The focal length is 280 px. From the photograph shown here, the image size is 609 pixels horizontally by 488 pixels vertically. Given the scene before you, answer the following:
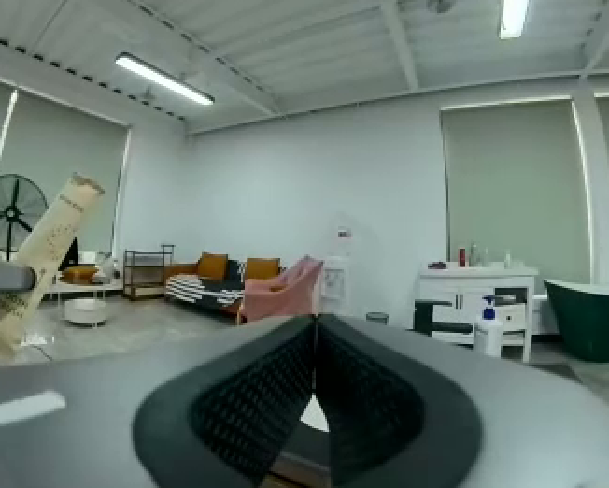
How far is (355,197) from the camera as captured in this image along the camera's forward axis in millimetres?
3108

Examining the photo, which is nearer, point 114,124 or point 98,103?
point 98,103

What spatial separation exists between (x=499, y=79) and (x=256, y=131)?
312.0 cm

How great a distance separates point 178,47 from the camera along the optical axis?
2.045 metres

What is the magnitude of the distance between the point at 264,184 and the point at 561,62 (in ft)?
12.300

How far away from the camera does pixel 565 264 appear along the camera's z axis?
2206mm

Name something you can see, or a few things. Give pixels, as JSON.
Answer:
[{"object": "tube", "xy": [40, 242]}]

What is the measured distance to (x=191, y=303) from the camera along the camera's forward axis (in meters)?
3.426

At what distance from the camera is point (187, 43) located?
6.887ft

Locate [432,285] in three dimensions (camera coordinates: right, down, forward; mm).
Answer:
(1077, 380, 2315)

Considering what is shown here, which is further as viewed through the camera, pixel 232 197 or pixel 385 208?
pixel 232 197

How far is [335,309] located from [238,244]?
168.5 centimetres

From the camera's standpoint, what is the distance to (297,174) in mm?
3443

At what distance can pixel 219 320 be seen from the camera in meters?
3.228

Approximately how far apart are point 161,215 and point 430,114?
13.155ft

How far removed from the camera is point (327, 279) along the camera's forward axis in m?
2.905

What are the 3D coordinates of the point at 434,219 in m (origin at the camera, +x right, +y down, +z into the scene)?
(1.325, -0.213, 2.728)

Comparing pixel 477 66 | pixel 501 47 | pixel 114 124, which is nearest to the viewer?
pixel 501 47
